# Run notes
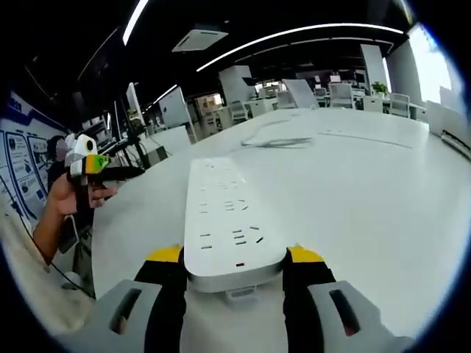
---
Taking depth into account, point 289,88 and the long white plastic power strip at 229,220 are one thousand three hundred millimetres apart.
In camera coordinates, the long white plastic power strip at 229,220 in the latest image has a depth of one hundred twenty-four millimetres.
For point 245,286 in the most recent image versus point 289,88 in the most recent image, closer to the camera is point 245,286 in the most recent image.
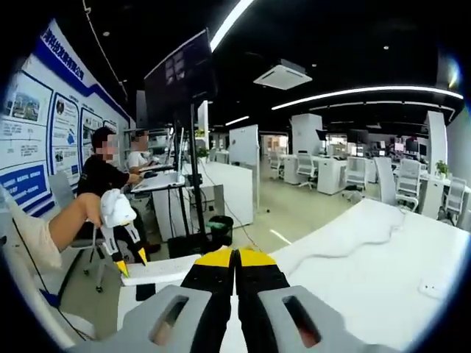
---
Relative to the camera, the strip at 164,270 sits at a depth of two hundred ninety-nine millimetres.
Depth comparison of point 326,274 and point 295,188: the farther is point 295,188.
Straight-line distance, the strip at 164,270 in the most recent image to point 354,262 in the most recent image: four hundred ninety-one millimetres.
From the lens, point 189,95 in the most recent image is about six hundred five millimetres away.
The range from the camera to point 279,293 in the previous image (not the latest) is ninety millimetres.
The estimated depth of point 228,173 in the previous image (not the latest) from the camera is two hundred nineteen millimetres.
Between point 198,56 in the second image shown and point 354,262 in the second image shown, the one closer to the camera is point 354,262 in the second image shown.
